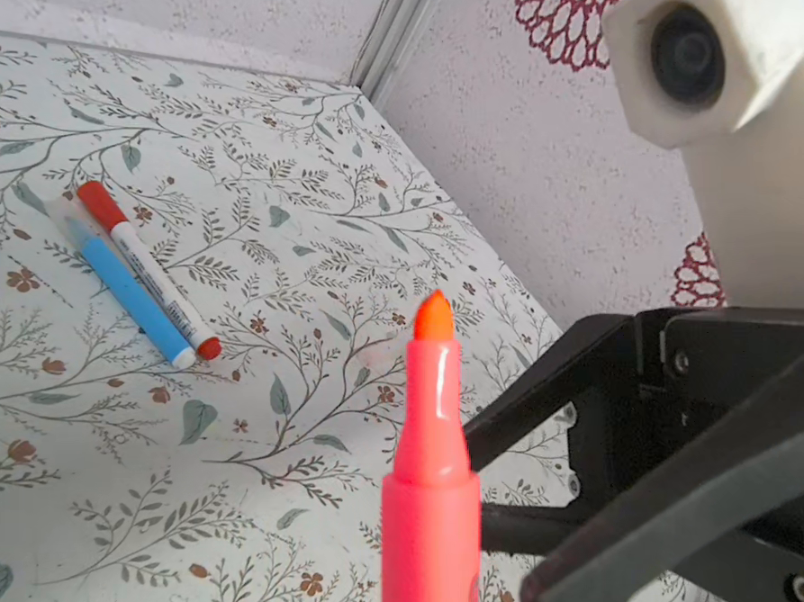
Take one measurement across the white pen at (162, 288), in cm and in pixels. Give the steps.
Physical size ≈ 14.6 cm
Opposite edges: (84, 184), (214, 358)
Apparent size = √((214 - 84)² + (358 - 184)²) = 217 px
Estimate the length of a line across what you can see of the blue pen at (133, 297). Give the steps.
Physical size ≈ 13.1 cm
Opposite edges: (68, 217), (190, 366)
Apparent size = √((190 - 68)² + (366 - 217)²) = 193 px
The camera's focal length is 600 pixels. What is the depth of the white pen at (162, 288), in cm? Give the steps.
Depth = focal length · physical size / apparent size = 600 · 14.6 / 217 = 40.4 cm
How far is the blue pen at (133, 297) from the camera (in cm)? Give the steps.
Depth = focal length · physical size / apparent size = 600 · 13.1 / 193 = 40.7 cm
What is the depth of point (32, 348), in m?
0.335
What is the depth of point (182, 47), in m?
0.605
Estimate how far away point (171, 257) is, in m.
0.431
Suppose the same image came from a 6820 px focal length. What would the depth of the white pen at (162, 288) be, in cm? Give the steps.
Depth = focal length · physical size / apparent size = 6820 · 14.6 / 217 = 458.9 cm
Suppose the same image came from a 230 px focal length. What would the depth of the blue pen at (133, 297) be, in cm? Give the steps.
Depth = focal length · physical size / apparent size = 230 · 13.1 / 193 = 15.6 cm
